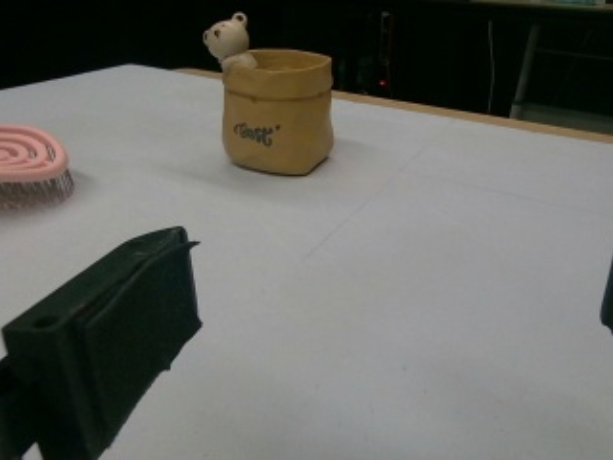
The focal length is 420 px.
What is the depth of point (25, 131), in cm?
28.6
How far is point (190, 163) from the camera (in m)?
0.328
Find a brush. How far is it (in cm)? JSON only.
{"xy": [12, 158], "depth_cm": 25.9}
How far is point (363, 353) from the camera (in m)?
0.172
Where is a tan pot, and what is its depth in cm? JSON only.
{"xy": [278, 127], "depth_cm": 28.9}
